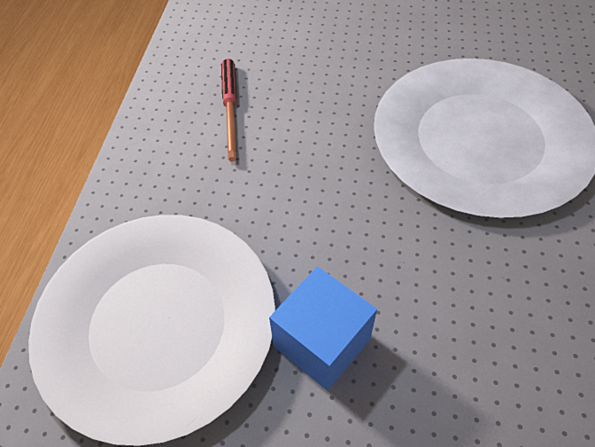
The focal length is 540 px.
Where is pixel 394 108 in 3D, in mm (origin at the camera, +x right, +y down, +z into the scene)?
(103, -122, 585)

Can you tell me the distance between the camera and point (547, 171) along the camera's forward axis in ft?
1.760

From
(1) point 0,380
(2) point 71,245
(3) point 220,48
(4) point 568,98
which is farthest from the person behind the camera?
(3) point 220,48

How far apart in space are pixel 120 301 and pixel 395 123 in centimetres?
32.7

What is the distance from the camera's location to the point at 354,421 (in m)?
0.415

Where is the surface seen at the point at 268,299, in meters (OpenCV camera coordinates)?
(-0.024, 0.063, 0.452)

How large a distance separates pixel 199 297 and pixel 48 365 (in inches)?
5.23

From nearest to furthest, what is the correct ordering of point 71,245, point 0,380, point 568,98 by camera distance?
point 0,380, point 71,245, point 568,98

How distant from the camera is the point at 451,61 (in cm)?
62.1

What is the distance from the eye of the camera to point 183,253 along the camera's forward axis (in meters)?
0.493

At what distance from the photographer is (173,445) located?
40.6 cm

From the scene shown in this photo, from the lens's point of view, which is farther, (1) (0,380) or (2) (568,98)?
(2) (568,98)

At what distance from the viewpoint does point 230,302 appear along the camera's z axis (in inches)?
18.31

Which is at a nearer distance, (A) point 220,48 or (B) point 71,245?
(B) point 71,245

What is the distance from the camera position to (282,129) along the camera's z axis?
0.589 metres

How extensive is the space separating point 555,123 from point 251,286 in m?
0.357

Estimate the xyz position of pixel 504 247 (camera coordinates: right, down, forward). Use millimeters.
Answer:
(186, 22, 499)

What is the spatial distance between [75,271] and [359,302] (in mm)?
254

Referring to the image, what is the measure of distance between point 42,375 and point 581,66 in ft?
2.092

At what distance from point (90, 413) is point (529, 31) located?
2.079ft

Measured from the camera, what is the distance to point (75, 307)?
462 mm

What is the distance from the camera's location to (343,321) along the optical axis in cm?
40.0
